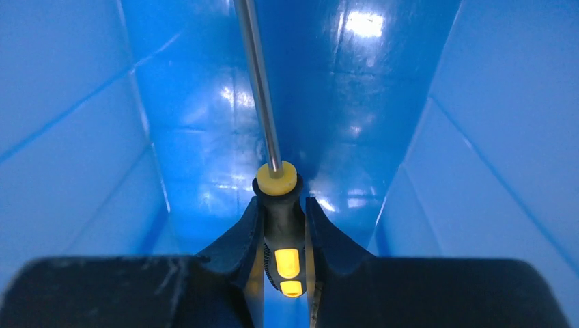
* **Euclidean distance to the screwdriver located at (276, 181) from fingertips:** 2.7 centimeters
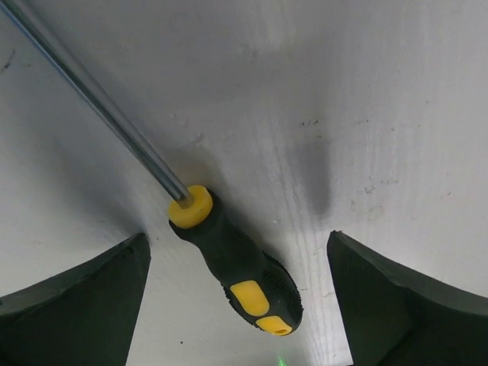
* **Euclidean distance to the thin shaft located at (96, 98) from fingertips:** 7.9 centimeters
